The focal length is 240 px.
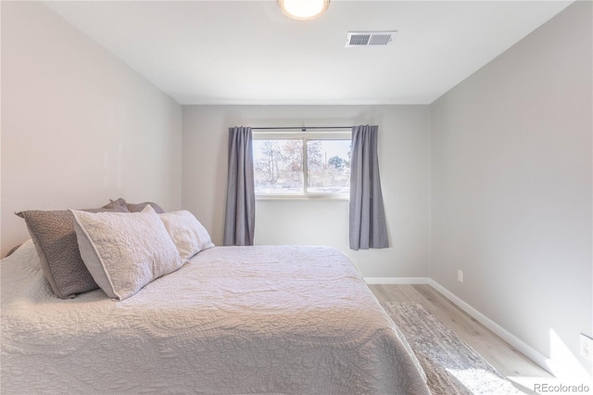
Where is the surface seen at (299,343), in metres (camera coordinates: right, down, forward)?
(0.01, 0.52, 0.87)

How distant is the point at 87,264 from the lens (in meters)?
1.09

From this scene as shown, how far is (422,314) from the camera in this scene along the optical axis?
7.70 feet

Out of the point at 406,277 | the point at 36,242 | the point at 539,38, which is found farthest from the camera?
the point at 406,277

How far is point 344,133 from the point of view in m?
3.20

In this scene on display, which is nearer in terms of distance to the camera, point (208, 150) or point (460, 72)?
point (460, 72)

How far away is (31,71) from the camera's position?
54.2 inches

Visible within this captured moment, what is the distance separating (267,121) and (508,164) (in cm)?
251

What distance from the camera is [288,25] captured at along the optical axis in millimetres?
1661

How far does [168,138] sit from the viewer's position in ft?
9.37

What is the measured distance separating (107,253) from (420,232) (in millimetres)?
3216

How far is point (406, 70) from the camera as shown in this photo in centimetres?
227

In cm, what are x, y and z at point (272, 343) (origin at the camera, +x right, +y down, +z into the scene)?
(-8, 52, 87)

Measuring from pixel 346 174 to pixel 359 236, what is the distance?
0.82 meters

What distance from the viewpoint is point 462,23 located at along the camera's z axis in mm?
1641

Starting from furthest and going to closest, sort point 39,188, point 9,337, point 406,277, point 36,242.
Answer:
point 406,277
point 39,188
point 36,242
point 9,337

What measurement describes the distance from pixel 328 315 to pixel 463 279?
2294mm

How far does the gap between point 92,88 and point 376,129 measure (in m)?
2.80

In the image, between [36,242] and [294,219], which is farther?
[294,219]

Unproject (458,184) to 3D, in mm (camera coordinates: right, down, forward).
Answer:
(1735, -134, 2627)

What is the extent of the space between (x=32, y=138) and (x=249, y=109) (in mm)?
2145

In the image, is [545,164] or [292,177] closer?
[545,164]

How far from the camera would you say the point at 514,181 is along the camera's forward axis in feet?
6.25
